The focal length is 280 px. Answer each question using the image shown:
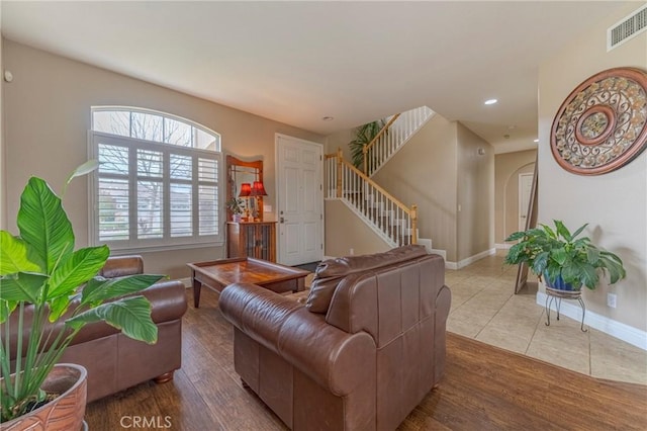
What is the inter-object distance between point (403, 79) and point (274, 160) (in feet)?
8.31

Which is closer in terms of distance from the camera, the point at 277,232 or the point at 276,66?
the point at 276,66

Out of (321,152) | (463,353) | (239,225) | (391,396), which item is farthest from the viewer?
(321,152)

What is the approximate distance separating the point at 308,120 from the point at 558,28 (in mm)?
3420

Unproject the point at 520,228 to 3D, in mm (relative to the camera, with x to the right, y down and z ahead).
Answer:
(5181, 333, 7293)

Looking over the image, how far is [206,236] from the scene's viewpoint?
4.08 metres

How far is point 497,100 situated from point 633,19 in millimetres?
1831

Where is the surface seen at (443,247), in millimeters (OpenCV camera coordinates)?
(2296, 610, 5305)

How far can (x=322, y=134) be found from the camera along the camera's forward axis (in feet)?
19.1

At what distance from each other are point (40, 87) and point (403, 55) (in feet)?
12.4

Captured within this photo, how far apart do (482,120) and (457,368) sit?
4528 millimetres

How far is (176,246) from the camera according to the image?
380 cm

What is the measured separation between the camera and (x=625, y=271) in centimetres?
230

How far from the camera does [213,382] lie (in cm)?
175

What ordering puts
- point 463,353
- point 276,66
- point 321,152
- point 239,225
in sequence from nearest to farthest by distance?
point 463,353, point 276,66, point 239,225, point 321,152

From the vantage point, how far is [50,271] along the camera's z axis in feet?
2.86

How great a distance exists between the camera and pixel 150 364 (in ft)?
5.44

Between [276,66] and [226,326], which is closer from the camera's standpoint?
[226,326]

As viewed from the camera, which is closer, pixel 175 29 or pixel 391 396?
pixel 391 396

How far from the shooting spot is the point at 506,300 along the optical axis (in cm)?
328

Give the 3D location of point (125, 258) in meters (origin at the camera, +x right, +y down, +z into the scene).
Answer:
(-1.75, 0.38, 2.45)

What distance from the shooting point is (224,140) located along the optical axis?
169 inches

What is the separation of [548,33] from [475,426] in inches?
128
